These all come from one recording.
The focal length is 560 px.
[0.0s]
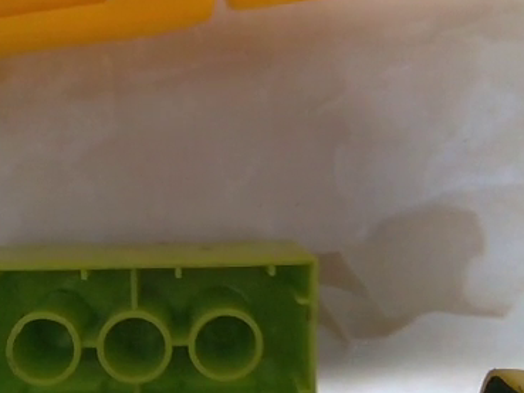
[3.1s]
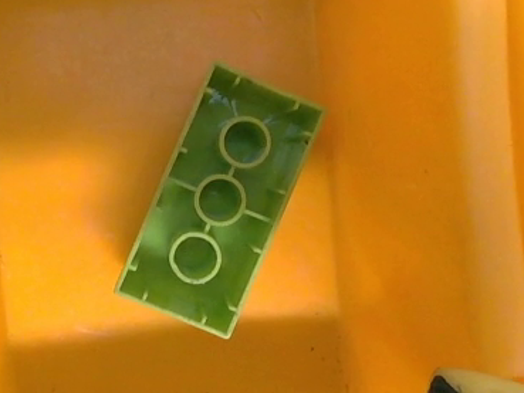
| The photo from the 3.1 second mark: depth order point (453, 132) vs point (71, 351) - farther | point (71, 351) |
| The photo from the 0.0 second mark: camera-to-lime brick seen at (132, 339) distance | 10.2 cm |
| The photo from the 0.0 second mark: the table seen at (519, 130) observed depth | 12.5 cm |
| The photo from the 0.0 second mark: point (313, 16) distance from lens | 11.7 cm |
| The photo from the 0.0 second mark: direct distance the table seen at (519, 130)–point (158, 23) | 8.3 cm |
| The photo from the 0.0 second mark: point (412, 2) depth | 12.0 cm |
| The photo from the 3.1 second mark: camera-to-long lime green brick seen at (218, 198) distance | 14.2 cm |
